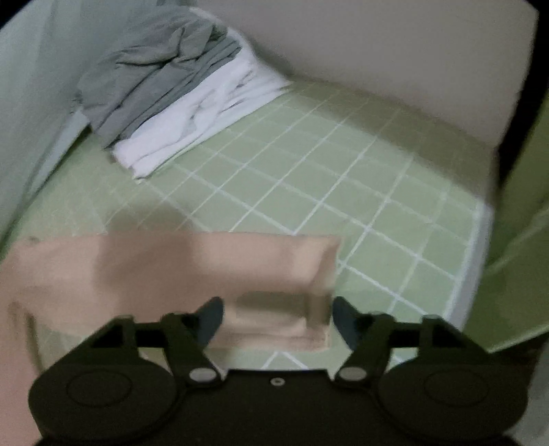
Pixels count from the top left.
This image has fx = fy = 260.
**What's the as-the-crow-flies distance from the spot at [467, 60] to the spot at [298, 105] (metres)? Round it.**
0.23 m

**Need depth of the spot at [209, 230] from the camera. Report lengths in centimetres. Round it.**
21 cm

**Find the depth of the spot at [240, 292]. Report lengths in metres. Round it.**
0.17 m

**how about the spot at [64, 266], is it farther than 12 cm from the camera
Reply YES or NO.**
YES

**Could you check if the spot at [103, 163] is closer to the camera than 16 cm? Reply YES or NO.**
NO

